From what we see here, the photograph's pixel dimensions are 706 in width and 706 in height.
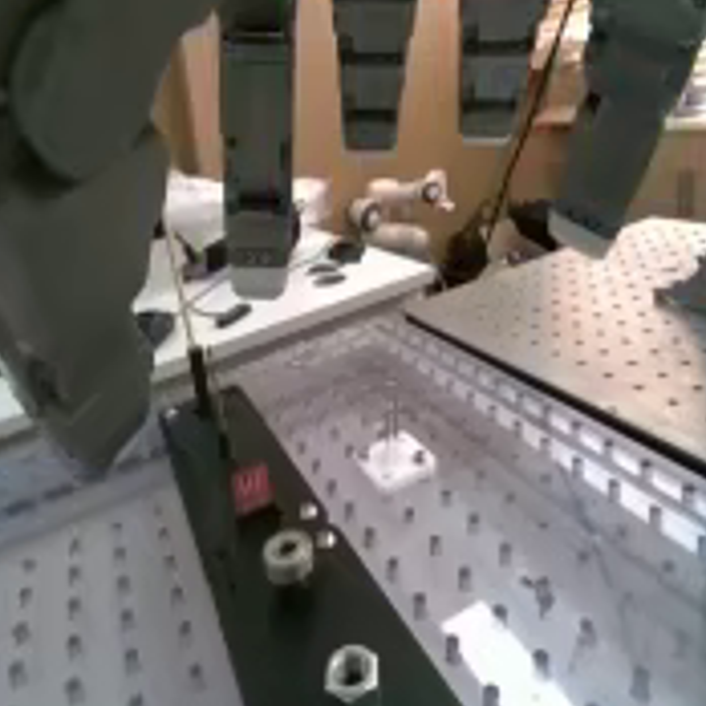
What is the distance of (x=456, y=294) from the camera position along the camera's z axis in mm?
593

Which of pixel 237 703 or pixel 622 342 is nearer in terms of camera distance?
pixel 237 703

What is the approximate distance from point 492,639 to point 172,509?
20.1 centimetres

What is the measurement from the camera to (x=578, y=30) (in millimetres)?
3023

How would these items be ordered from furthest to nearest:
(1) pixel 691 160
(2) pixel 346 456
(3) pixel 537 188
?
(3) pixel 537 188, (1) pixel 691 160, (2) pixel 346 456

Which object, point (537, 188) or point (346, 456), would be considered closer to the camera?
point (346, 456)

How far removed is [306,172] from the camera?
8.851ft

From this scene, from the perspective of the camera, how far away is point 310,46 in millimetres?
2605

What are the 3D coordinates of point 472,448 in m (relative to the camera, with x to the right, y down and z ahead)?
(0.074, 0.044, 0.347)

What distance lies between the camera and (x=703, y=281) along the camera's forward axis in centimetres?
46.3

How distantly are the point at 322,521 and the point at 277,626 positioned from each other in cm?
6.2

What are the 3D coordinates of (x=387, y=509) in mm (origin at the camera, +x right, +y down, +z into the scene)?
(19, 65, 310)

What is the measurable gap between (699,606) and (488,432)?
145 millimetres

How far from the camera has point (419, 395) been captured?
41.4 cm

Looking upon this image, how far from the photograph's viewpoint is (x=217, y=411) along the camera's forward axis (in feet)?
1.379

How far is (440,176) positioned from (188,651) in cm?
272.4

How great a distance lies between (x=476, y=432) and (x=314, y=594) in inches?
5.95

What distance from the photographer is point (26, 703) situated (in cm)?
23.7

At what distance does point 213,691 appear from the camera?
9.03 inches

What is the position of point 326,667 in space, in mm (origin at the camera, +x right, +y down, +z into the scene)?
(-10, 93, 221)

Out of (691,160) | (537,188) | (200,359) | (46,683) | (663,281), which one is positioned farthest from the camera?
(537,188)

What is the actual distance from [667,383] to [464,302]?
0.224m

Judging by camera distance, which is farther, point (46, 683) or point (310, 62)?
point (310, 62)
